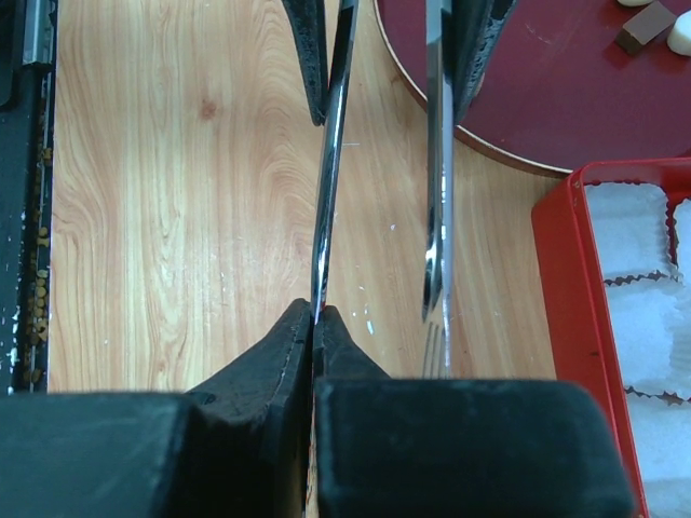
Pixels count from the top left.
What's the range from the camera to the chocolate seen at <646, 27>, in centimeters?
33.9 cm

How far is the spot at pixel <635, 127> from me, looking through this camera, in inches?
13.3 in

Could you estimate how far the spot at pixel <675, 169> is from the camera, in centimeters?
28.5 cm

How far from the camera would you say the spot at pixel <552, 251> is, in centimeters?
29.6 cm

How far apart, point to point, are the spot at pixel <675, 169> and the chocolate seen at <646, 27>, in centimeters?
12.7 cm

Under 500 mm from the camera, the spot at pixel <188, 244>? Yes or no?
yes

